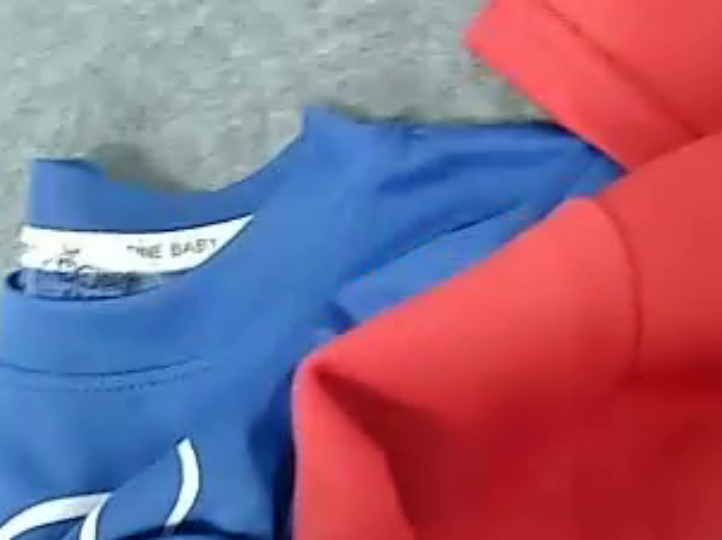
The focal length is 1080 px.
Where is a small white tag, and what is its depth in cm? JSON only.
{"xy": [49, 249], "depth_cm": 27.0}
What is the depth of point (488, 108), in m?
0.260
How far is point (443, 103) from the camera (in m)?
0.265
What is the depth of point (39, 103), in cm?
30.7
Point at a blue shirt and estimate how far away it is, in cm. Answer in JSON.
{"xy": [161, 314], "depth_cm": 26.7}
